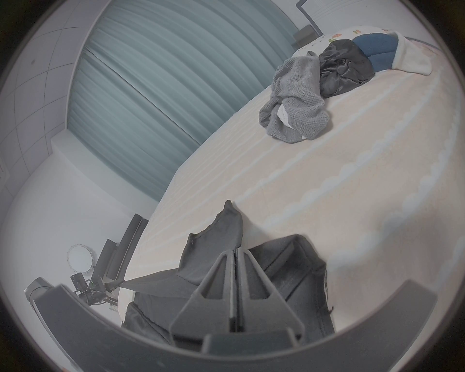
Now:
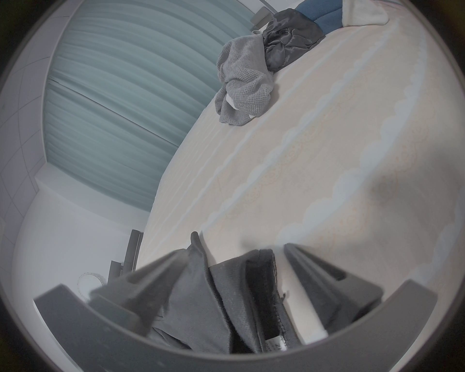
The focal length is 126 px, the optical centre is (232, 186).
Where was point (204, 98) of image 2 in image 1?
[235, 103]
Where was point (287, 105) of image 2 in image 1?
[342, 137]
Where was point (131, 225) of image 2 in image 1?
[135, 209]
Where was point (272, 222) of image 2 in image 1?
[328, 245]
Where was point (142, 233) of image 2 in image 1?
[145, 220]
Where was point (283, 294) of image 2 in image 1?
[332, 307]
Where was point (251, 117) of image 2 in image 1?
[302, 138]
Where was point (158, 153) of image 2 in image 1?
[179, 146]
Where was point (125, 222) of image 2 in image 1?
[130, 205]
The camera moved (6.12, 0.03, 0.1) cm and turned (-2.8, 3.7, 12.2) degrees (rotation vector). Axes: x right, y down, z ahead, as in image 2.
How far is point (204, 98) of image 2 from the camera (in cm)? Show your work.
Same point in image 1: (235, 103)
Lens distortion: too large to triangulate
Depth by eye ≈ 114.6 cm
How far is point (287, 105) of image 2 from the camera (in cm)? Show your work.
Same point in image 1: (342, 137)
Lens distortion: too large to triangulate
Depth by eye ≈ 15.1 cm
